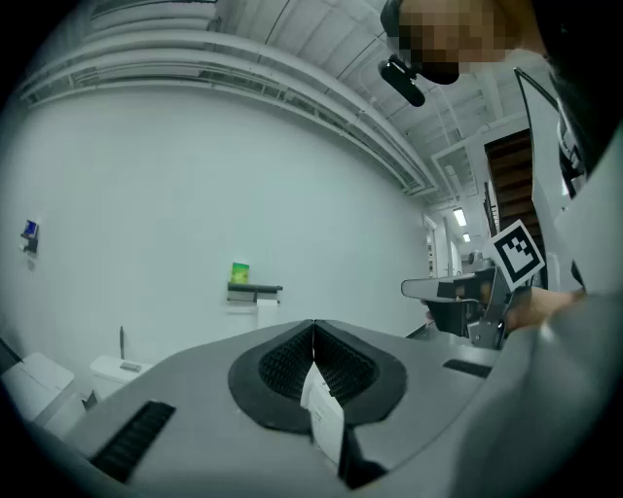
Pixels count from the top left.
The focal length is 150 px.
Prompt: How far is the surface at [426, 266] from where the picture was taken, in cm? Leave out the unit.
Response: 224

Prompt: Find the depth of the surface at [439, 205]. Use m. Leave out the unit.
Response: 2.60

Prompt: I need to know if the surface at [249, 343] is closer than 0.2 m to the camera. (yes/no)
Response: yes

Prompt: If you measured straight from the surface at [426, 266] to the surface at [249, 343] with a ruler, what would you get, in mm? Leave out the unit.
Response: 3030

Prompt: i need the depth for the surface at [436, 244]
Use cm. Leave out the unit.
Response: 288

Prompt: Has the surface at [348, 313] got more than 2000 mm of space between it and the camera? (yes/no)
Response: no

